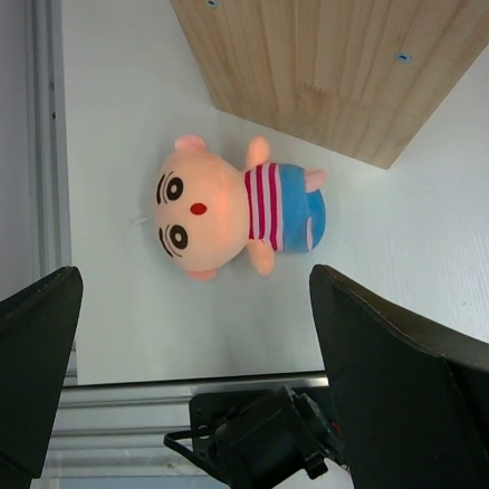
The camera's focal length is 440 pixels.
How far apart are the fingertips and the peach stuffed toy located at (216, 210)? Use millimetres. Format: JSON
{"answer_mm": 247}
